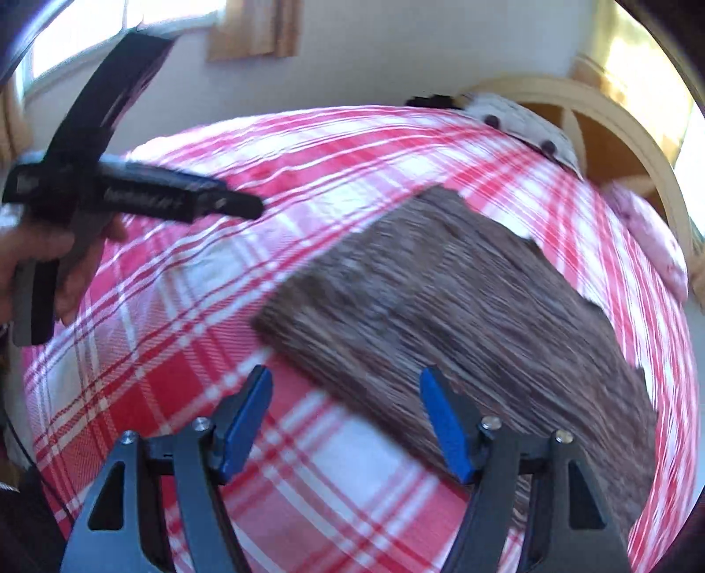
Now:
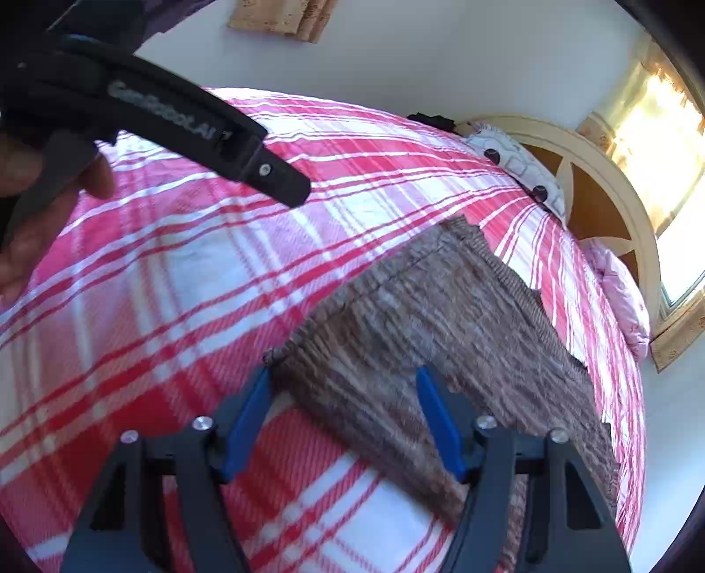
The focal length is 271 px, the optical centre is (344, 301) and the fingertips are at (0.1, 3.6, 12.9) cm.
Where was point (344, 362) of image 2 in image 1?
[310, 315]
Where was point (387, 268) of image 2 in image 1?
[353, 241]
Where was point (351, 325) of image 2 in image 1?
[318, 289]
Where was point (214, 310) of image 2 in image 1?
[218, 295]
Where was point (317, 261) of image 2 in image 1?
[298, 248]
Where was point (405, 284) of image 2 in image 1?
[369, 251]
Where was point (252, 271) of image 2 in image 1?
[246, 265]
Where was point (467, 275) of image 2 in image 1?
[440, 234]
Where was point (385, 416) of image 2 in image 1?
[350, 356]
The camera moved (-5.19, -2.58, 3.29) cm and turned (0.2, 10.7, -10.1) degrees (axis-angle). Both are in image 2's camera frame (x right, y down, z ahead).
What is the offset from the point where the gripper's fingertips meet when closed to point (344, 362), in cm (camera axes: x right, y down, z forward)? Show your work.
Same point in image 1: (310, 315)
Lens distortion: small
Without the rotation = (310, 315) rotated by (-0.2, -10.7, 10.1) degrees = (255, 306)
Shift in x = 255 - 344 = -89 px
Pixels from centre = 255 - 344 = -89 px
Depth = (focal length * move right - pixels from centre * move ahead) / shift = (271 * (-5.19) - (-89) * 3.29) / (-89) = (-1406.49 - (-292.81)) / (-89) = -1113.68 / (-89) = 12.5 cm
Right of the camera = (x - centre x) * depth / focal length = (344 - 344) * 12.5 / 271 = 0.0 cm
Down from the camera = (y - centre y) * depth / focal length = (362 - 301) * 12.5 / 271 = 2.8 cm
From the fingertips = (right, down, depth) - fingertips = (0.0, 2.8, 12.5) - (0.1, 3.6, 12.9) = (-0.1, -0.8, -0.4) cm
Between the fingers? yes
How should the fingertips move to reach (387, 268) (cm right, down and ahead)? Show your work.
Same point in image 1: (353, 241)
Lens distortion: small
Without the rotation = (353, 241) rotated by (-0.2, -10.7, 10.1) degrees = (313, 240)
Shift in x = 313 - 387 = -74 px
Pixels from centre = 313 - 344 = -31 px
Depth = (focal length * move right - pixels from centre * move ahead) / shift = (271 * (-5.19) - (-31) * 3.29) / (-74) = (-1406.49 - (-101.99)) / (-74) = -1304.5 / (-74) = 17.6 cm
Right of the camera = (x - centre x) * depth / focal length = (387 - 344) * 17.6 / 271 = 2.8 cm
Down from the camera = (y - centre y) * depth / focal length = (268 - 301) * 17.6 / 271 = -2.1 cm
From the fingertips = (right, down, depth) - fingertips = (2.8, -2.1, 17.6) - (0.1, 3.6, 12.9) = (2.7, -5.7, 4.7) cm
Between the fingers? no
